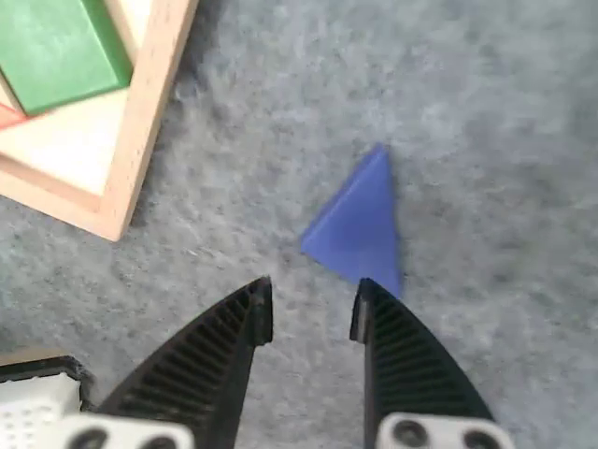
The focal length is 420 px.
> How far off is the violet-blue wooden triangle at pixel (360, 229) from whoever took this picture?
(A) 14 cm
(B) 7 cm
(A)
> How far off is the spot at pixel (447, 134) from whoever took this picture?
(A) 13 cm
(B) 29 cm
(A)
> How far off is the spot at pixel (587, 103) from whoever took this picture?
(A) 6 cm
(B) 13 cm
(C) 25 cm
(B)
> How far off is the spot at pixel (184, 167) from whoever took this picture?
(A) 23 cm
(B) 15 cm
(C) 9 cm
(B)
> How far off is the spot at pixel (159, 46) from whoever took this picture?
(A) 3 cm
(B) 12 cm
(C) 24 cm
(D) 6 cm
(B)
